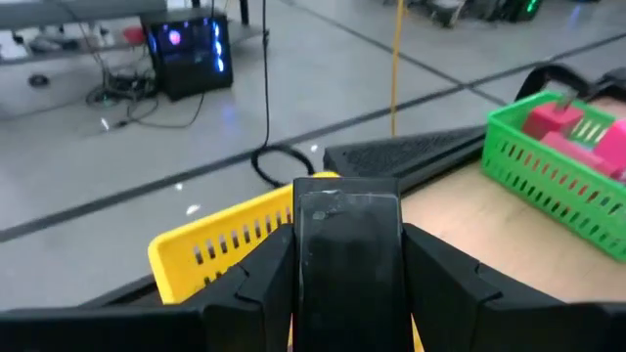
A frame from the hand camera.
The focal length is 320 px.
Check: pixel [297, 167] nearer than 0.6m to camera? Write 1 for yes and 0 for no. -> 0
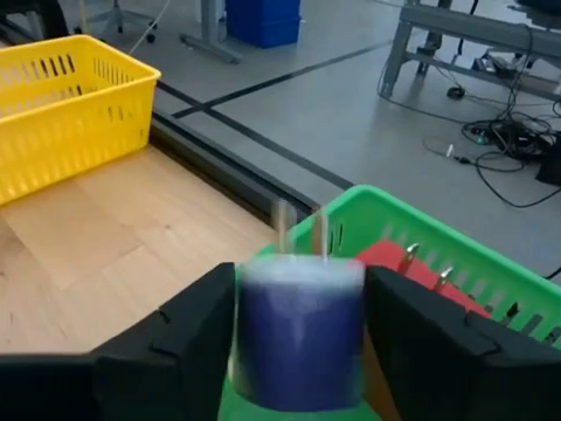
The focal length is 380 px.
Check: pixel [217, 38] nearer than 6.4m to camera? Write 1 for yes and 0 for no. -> 1
